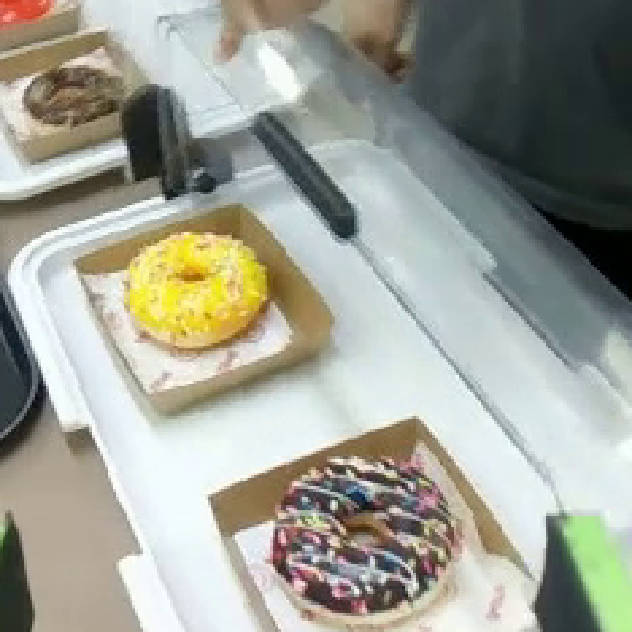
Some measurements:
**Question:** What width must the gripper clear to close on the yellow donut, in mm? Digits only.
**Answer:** 87

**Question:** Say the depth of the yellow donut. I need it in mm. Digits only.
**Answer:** 613

